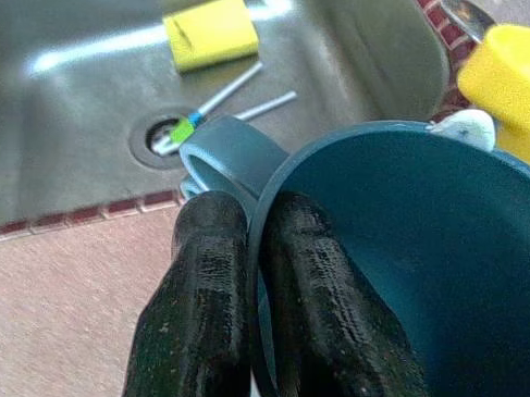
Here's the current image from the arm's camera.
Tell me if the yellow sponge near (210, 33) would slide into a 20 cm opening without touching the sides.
yes
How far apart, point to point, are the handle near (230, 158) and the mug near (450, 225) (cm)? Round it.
5 cm
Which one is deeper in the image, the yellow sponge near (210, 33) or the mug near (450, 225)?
the yellow sponge
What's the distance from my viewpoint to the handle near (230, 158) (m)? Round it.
0.09 m
